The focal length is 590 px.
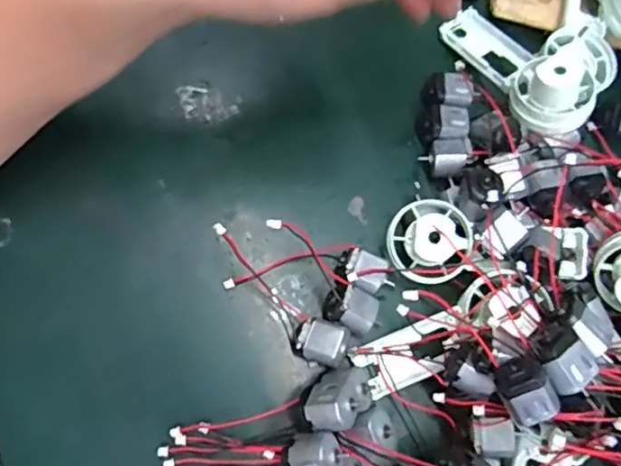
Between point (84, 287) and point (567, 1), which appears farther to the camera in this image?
point (567, 1)

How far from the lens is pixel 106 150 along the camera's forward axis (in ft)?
0.962

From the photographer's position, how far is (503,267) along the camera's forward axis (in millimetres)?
269

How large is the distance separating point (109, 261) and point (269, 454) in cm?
11.9

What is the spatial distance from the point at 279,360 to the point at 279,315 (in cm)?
2.2

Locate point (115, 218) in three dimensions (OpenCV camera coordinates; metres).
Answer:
(-0.096, -0.007, 0.292)

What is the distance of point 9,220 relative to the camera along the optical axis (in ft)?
0.932

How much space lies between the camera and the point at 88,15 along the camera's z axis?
0.192 meters

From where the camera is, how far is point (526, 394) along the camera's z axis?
22.4 cm

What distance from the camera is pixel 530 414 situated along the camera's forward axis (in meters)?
0.227

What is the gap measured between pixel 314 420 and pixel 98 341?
0.111 meters

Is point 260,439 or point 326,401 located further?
point 260,439

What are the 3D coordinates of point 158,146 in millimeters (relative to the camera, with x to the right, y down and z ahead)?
(-77, -44, 299)

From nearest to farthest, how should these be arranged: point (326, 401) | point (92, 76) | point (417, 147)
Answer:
point (92, 76) < point (326, 401) < point (417, 147)

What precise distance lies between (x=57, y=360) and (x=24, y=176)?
0.089 m

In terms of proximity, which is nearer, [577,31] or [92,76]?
[92,76]

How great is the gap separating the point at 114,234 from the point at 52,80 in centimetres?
9.6

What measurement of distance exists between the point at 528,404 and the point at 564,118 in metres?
0.145

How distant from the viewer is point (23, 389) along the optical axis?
10.68 inches

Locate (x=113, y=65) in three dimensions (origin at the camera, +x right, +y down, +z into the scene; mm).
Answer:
(-75, -64, 223)

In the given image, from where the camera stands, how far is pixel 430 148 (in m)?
0.306

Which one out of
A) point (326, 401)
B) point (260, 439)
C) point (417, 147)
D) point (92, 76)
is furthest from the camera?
point (417, 147)

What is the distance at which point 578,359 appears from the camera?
22.7cm
